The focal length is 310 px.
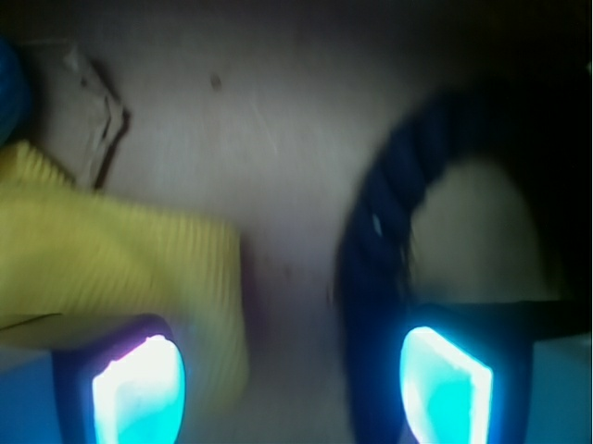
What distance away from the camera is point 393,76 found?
13.0 cm

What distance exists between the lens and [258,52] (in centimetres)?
13.1

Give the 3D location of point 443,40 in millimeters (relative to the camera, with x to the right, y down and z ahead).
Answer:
(72, -83, 128)

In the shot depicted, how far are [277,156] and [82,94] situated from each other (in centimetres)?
9.0

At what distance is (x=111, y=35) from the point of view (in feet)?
0.422

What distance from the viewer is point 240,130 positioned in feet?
0.437

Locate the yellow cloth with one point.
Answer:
(111, 268)

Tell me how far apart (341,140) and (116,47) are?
0.356 ft

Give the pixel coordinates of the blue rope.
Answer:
(380,222)

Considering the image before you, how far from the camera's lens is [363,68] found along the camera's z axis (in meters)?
0.131

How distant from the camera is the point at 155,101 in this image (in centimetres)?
13.2

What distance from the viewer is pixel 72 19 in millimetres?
126

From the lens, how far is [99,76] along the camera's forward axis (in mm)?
130

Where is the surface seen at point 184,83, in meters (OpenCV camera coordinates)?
(-0.043, -0.063, 0.132)

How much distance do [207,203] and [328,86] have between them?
7.4 cm

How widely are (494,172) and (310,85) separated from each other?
3.52 inches
